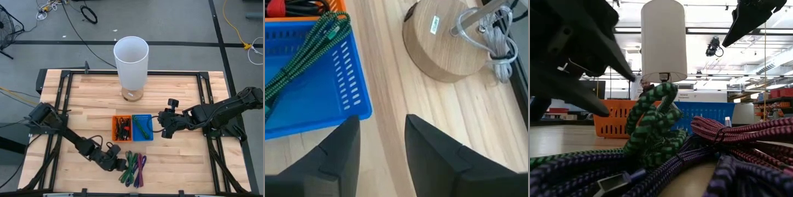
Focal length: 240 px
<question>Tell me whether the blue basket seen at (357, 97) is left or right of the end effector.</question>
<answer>left</answer>
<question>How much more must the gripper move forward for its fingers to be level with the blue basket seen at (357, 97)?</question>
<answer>0.149 meters</answer>
